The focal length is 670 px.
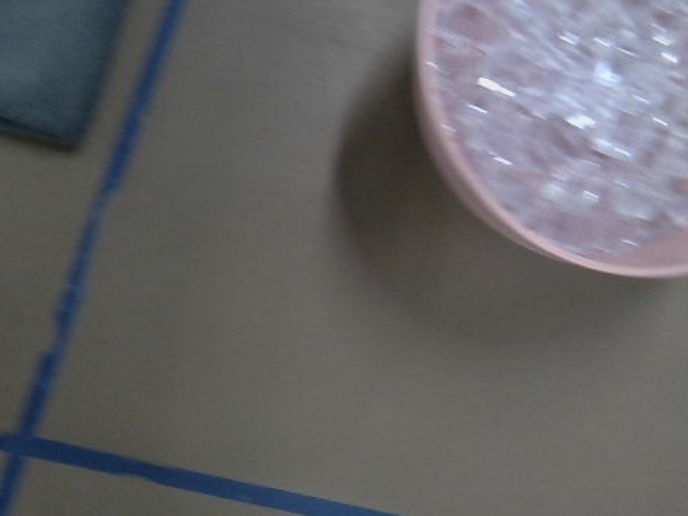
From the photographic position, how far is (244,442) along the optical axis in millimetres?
342

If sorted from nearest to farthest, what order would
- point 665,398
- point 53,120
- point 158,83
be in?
point 53,120
point 158,83
point 665,398

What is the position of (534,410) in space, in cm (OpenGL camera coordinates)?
(10.3, -8.2, -36.5)

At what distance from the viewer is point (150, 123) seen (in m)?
0.350

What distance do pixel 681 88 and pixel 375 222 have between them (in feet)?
0.564

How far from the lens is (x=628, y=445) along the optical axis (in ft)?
1.219

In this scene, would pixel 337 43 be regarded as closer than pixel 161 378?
No

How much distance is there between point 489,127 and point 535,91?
0.031 m

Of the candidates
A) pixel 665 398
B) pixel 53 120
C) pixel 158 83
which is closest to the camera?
pixel 53 120

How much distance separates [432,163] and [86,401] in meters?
0.217

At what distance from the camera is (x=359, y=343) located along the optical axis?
1.164 ft

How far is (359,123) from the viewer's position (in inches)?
14.39

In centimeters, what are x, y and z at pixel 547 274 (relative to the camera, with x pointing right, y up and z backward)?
(11.2, -0.9, -37.3)

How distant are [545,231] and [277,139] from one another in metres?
0.146

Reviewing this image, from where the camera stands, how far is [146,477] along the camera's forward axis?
0.333m

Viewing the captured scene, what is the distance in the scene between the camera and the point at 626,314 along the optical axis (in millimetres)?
378

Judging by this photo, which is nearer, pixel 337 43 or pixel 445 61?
pixel 445 61

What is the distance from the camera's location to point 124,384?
0.336 metres

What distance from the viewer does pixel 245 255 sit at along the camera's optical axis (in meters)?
0.350

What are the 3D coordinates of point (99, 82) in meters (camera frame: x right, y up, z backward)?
(-0.123, 0.089, -0.339)

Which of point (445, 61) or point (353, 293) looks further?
point (353, 293)

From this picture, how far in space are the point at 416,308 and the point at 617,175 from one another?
121 millimetres

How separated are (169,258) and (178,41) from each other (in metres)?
0.115
